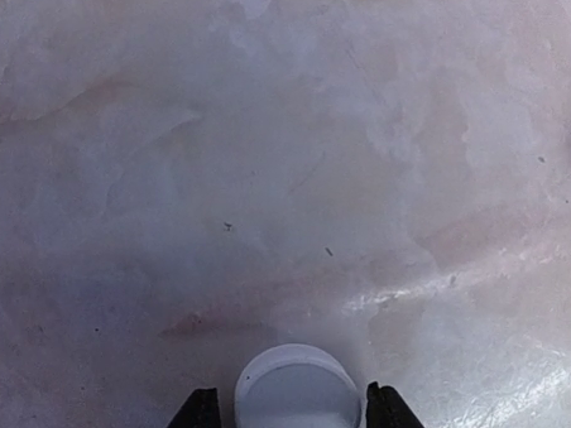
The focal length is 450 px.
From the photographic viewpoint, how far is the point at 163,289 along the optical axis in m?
0.10

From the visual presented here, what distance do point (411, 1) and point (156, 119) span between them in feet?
0.26

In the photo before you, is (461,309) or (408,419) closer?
(408,419)

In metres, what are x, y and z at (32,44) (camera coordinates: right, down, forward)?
(-0.073, -0.047, 0.107)

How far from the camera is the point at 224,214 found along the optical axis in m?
0.11

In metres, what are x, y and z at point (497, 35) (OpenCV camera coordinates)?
(0.064, -0.053, 0.117)

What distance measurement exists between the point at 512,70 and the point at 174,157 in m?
0.10

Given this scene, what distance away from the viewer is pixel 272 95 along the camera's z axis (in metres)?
0.11

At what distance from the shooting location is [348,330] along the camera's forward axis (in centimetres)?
10.7

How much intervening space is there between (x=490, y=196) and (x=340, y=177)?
42 mm

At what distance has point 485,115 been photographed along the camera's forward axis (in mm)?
114

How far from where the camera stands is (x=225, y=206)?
0.11 m

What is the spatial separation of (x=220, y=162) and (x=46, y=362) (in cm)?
7.0

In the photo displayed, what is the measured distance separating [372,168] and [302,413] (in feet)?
0.20

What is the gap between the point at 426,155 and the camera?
0.11 metres

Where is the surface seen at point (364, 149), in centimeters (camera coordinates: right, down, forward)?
(2.0, -1.6, 11.1)

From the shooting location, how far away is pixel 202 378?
0.338 ft

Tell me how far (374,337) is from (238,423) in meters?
0.04

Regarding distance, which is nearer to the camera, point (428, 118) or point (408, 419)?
point (408, 419)

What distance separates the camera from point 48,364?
100mm
